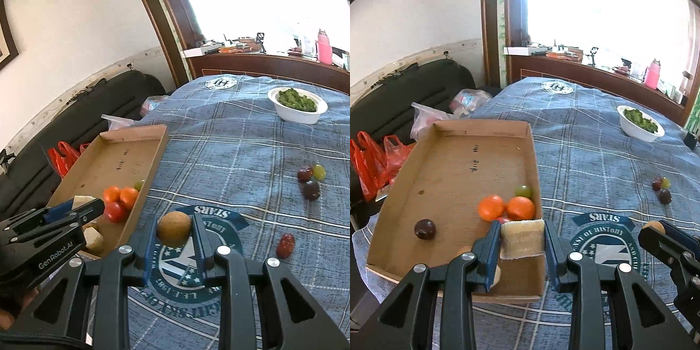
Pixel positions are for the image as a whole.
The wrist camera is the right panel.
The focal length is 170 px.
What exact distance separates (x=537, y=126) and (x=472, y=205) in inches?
9.07

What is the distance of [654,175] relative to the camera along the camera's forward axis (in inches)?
10.91

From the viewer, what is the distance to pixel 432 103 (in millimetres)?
885

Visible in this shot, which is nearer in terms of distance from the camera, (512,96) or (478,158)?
(478,158)

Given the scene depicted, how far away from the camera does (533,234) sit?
3.98 inches

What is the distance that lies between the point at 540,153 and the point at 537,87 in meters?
0.366

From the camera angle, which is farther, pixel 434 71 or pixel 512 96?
pixel 434 71

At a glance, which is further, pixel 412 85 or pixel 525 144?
pixel 412 85

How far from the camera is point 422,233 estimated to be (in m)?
0.160

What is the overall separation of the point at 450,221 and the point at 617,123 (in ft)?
1.527

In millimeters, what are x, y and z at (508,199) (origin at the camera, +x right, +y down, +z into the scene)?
(-22, 34, 230)

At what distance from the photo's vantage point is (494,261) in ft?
0.262

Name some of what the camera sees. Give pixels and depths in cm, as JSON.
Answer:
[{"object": "pale block", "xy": [523, 237], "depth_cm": 10.0}, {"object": "green grape", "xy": [523, 191], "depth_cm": 22.4}, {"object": "dark plum", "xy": [425, 229], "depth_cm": 16.3}, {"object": "cardboard tray", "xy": [459, 166], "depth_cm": 26.3}]

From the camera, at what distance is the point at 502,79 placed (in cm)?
130.3

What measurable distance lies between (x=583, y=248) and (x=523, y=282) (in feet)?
0.279

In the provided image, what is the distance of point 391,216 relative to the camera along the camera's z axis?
0.167 meters

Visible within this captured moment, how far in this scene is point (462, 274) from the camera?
0.061 m

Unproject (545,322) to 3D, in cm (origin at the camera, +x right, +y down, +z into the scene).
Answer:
(2.3, 15.5, 12.3)
